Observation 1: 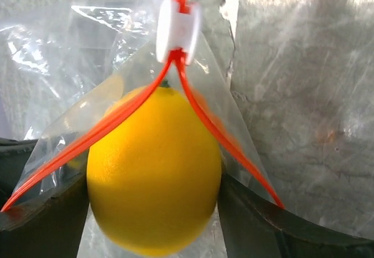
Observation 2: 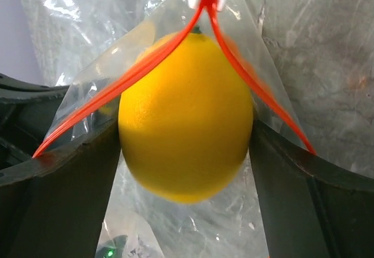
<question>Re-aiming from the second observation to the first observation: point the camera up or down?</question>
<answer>up</answer>
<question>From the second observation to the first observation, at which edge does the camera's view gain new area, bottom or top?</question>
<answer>top</answer>
